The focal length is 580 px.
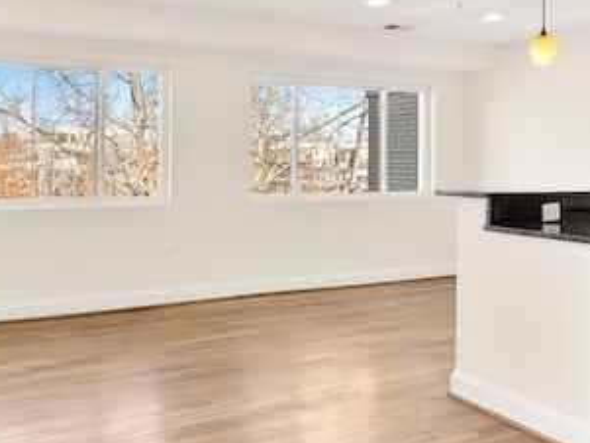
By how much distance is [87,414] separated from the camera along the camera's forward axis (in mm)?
3084

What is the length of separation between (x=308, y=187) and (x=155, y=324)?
7.86 ft

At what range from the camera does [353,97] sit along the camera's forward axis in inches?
265

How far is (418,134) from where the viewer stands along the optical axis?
286 inches

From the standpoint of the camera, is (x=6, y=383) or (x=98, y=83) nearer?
(x=6, y=383)

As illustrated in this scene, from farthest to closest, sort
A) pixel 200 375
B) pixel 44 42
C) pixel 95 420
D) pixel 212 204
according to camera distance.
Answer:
pixel 212 204 > pixel 44 42 > pixel 200 375 > pixel 95 420

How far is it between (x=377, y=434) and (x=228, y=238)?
3019 mm

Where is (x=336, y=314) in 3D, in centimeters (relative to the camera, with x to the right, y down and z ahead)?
(32, 80, 542)

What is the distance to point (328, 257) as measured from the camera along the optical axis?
6.47m

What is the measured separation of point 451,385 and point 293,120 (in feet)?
11.0

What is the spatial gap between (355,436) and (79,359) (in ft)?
6.33

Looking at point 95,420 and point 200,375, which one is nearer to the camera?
point 95,420

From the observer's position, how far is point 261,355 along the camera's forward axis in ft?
13.8

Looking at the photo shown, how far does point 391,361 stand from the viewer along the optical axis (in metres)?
4.24

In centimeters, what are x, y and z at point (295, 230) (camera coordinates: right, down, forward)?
(-3, 8, 622)

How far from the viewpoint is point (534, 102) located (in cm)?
680

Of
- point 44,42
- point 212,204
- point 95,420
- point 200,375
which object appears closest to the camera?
point 95,420

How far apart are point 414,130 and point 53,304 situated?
15.0 feet

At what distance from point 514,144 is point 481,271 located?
3.91 meters

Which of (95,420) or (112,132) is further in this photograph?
(112,132)

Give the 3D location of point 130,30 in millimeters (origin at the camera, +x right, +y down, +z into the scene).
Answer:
(-1407, -1634, 4710)

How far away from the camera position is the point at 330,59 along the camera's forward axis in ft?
20.3

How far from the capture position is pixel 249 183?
5919 mm
